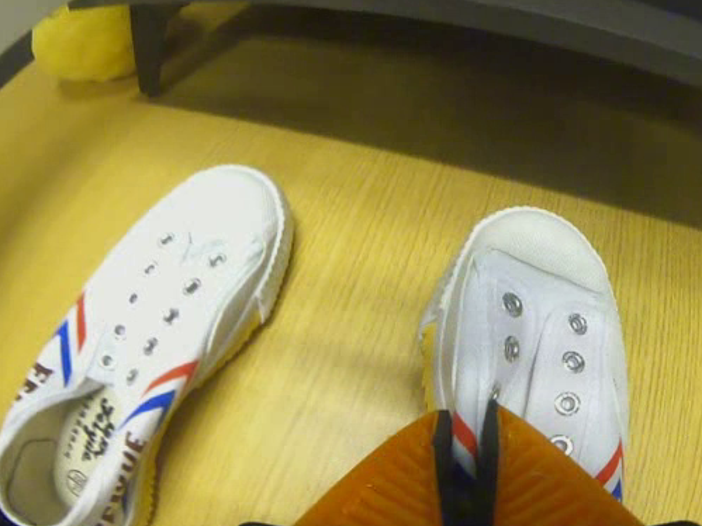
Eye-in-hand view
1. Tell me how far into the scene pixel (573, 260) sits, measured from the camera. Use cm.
about 15.9 centimeters
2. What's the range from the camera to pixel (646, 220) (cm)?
about 20.6 centimeters
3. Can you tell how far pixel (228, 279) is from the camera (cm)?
about 17.5 centimeters
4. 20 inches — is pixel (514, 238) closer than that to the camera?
yep
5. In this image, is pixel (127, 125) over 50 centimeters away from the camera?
nope
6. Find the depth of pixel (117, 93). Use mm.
about 316 millimeters
